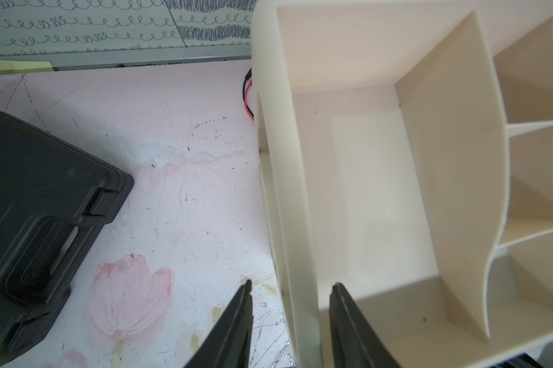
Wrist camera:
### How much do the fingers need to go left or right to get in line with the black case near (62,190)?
left: 27.0 centimetres

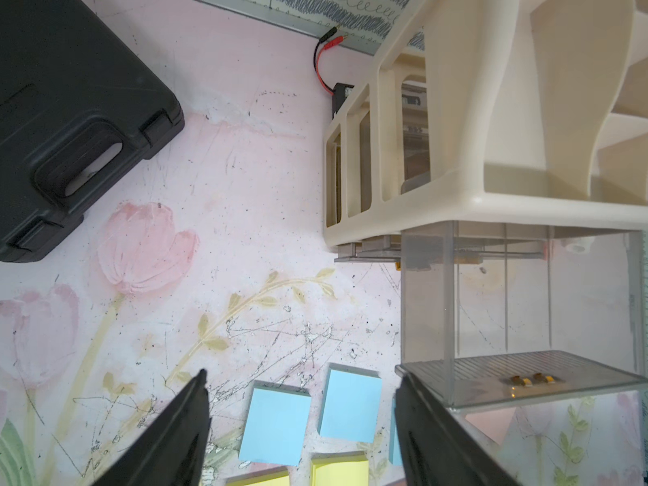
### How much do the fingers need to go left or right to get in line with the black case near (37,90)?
left: 26.3 centimetres

